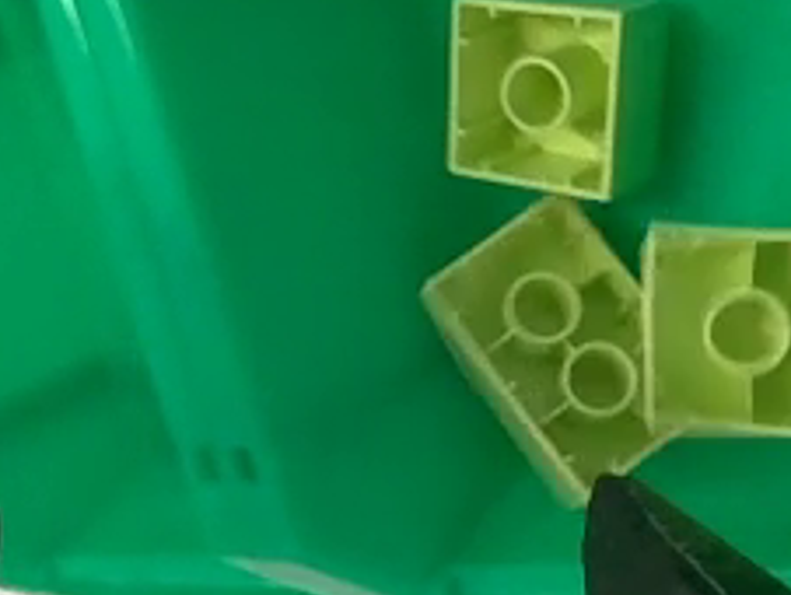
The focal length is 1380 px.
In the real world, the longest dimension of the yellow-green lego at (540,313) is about 47 millimeters.
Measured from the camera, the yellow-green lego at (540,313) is 246 millimeters away.
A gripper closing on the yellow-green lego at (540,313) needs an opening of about 33 millimeters.
